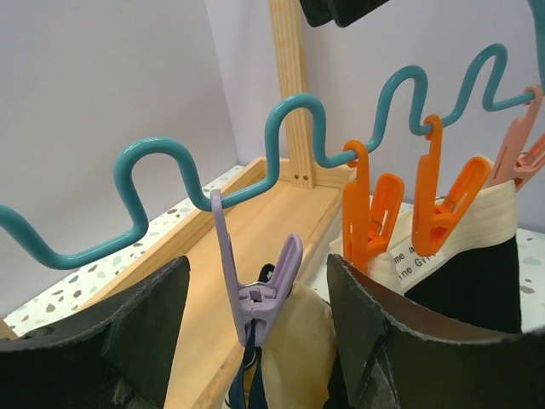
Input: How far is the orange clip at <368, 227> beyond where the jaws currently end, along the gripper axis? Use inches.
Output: 0.4 in from the fingertips.
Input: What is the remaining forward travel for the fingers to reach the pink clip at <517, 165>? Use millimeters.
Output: Around 76 mm forward.
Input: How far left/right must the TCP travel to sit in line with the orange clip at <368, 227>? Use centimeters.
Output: Best guess: 4.8 cm to the right.
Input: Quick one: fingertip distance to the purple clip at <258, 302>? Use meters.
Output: The fingertips are 0.020 m from the purple clip at <258, 302>.
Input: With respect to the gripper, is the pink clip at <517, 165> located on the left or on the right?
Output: I'd say right.
